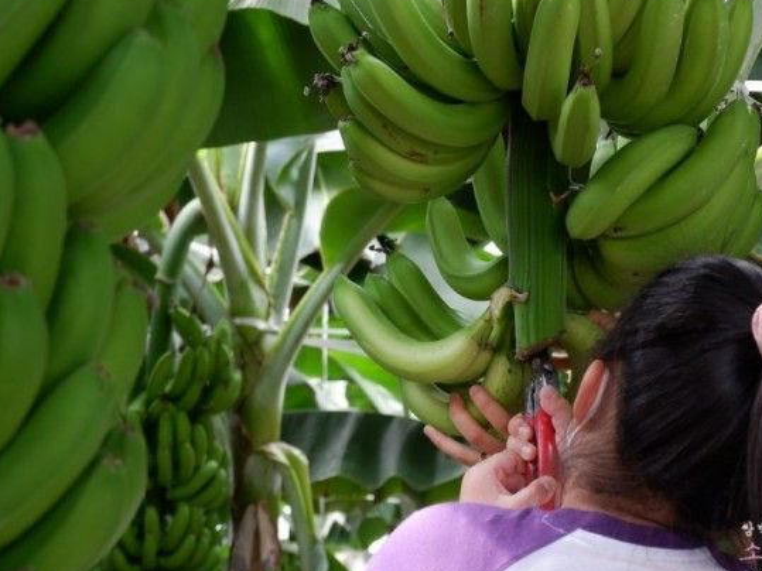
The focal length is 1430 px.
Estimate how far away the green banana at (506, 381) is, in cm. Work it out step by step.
Endpoints: (501, 351), (513, 412)
Actual span: about 6.0 cm
Span in pixels = sqrt((513 - 501)^2 + (412 - 351)^2) = 62 px
Distance from the camera = focal length * actual span / span in pixels = 1430 * 6.0 / 62 = 138.4 cm
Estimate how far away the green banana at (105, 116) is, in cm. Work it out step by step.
Endpoints: (165, 53), (62, 168)
Actual span: about 9.0 cm
Span in pixels = sqrt((165 - 62)^2 + (168 - 53)^2) = 154 px
Distance from the camera = focal length * actual span / span in pixels = 1430 * 9.0 / 154 = 83.6 cm
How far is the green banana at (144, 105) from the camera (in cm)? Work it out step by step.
Endpoints: (196, 33), (68, 191)
Actual span: about 12.4 cm
Span in pixels = sqrt((196 - 68)^2 + (191 - 33)^2) = 203 px
Distance from the camera = focal length * actual span / span in pixels = 1430 * 12.4 / 203 = 87.3 cm
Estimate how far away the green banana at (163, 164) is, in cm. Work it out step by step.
Endpoints: (223, 59), (101, 235)
Actual span: about 13.6 cm
Span in pixels = sqrt((223 - 101)^2 + (235 - 59)^2) = 214 px
Distance from the camera = focal length * actual span / span in pixels = 1430 * 13.6 / 214 = 90.9 cm
